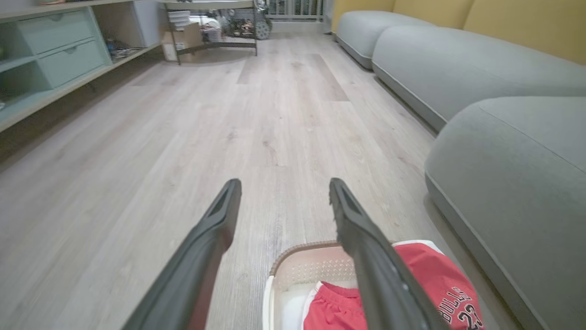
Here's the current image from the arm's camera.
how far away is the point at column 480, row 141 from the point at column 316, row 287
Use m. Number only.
0.470
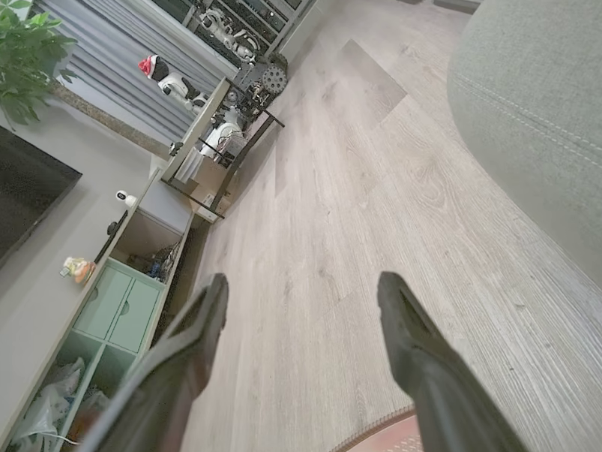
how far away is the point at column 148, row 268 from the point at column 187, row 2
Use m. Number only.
2.766
